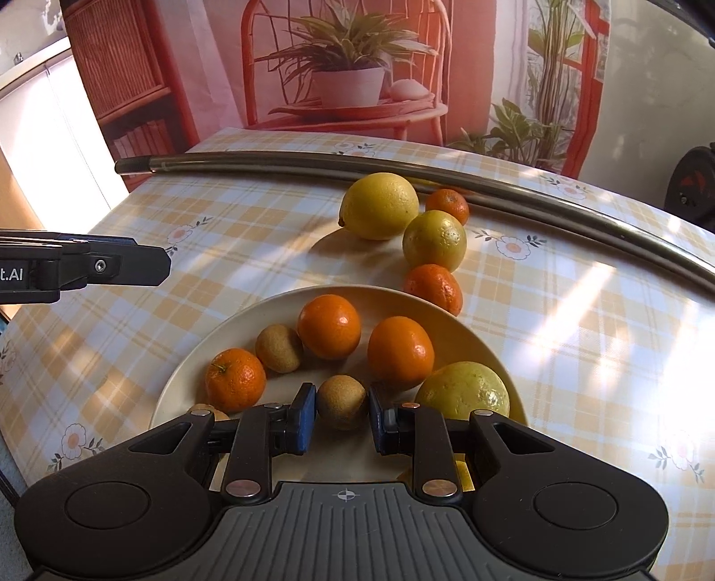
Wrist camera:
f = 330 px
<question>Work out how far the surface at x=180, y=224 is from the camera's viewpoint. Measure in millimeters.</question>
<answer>324 mm.</answer>
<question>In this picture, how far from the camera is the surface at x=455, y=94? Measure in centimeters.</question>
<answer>57.9 cm.</answer>
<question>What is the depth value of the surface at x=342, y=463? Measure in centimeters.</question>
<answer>15.9 cm.</answer>
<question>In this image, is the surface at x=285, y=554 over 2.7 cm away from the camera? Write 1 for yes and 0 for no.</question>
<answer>1</answer>
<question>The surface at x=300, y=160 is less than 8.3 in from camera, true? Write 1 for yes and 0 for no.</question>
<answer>0</answer>
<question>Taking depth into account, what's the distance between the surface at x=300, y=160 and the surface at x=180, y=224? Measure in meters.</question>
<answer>0.147 m.</answer>
